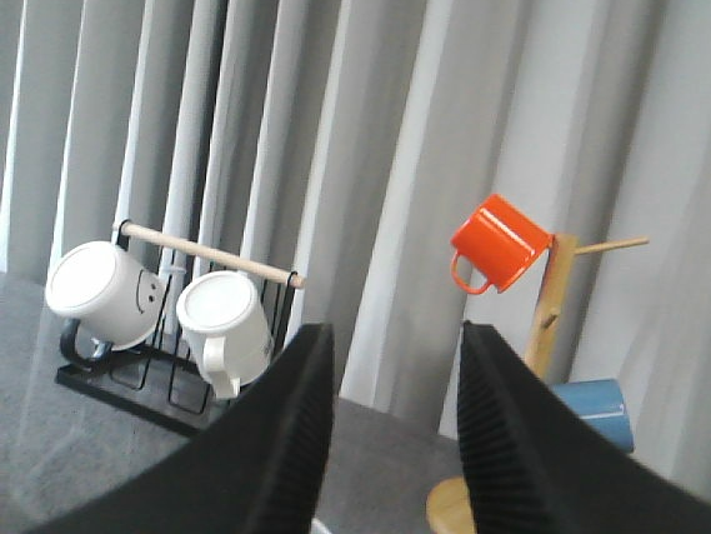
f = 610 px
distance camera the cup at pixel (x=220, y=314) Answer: 59.1 centimetres
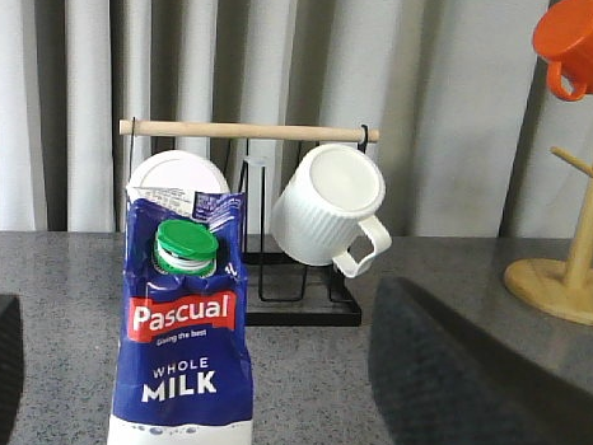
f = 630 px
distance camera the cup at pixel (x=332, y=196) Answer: 53.0 centimetres
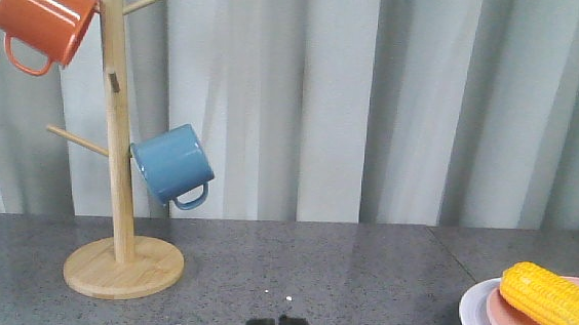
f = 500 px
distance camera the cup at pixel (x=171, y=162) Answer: 51.6 centimetres
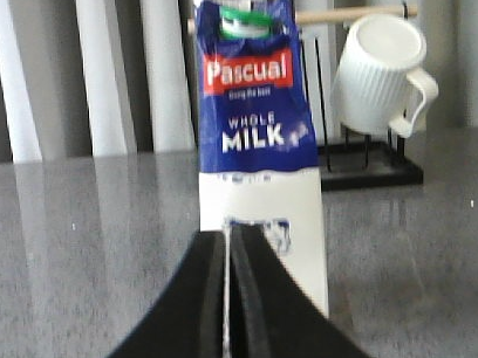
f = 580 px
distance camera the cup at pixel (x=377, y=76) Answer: 54.9 centimetres
